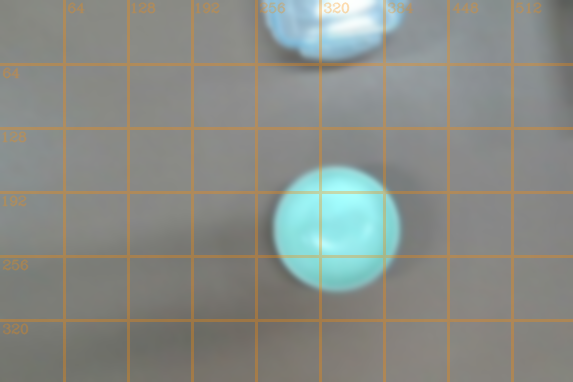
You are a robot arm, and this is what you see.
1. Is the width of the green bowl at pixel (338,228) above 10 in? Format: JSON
{"result": false}
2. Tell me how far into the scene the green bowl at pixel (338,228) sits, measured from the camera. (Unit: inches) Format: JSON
{"result_in": 25.2}
